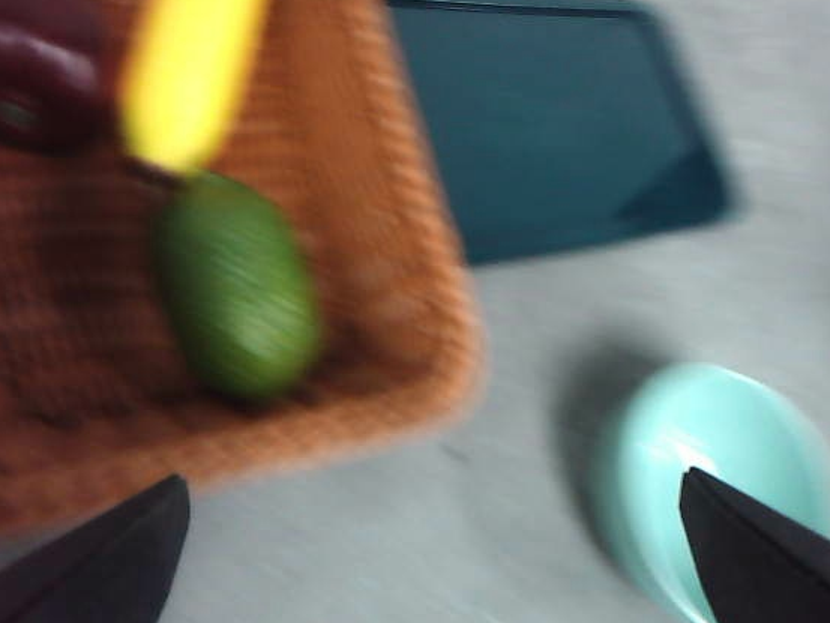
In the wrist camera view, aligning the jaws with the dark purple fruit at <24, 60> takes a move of 13.9 cm left and 7.4 cm up.
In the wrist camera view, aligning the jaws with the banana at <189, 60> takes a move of 9.9 cm left and 7.5 cm up.
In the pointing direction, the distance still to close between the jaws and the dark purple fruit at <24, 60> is 14.0 cm.
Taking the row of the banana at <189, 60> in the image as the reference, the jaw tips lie below it.
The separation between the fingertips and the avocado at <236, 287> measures 14.5 cm.
